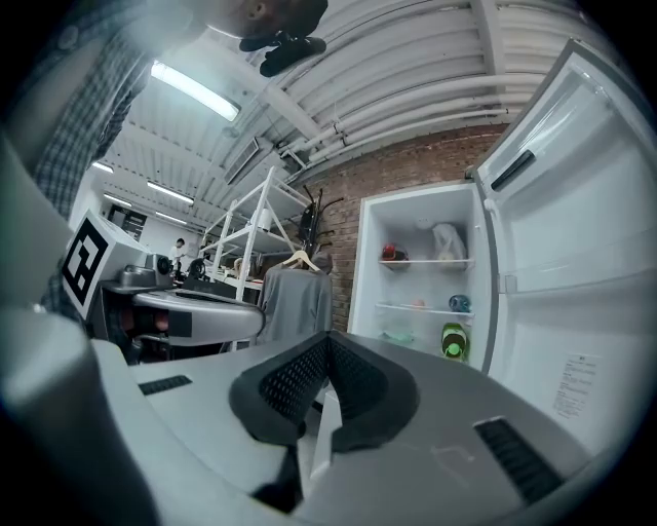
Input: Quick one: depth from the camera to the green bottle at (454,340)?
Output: 425 millimetres
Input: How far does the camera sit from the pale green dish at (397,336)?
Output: 708 millimetres
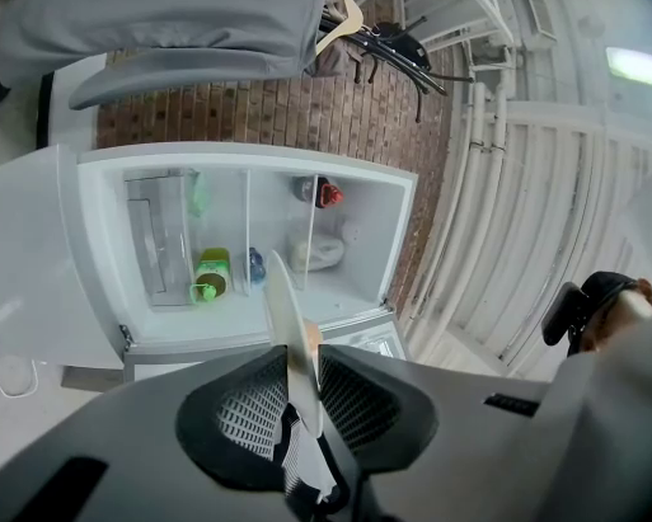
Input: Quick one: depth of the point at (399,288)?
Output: 1748 millimetres
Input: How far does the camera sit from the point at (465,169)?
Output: 1192 millimetres
